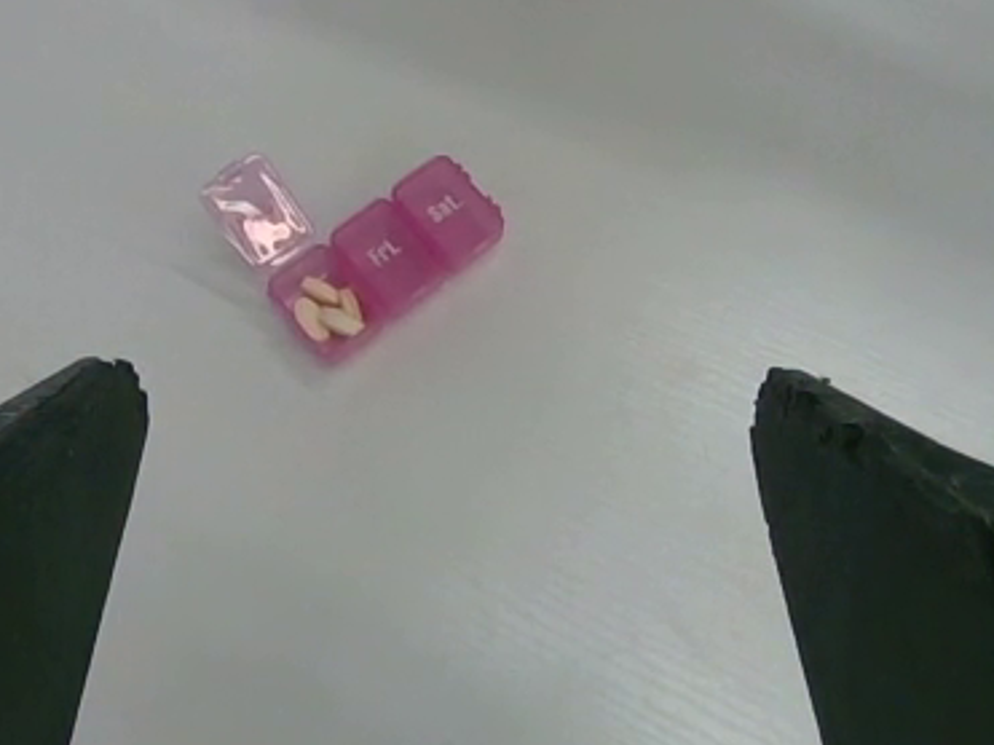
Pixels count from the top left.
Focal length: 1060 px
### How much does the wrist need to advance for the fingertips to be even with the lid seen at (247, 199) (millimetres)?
176

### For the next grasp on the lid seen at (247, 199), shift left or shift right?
left

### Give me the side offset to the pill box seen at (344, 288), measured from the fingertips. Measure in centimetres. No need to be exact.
4 to the left

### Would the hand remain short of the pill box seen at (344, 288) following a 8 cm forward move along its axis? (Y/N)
Y

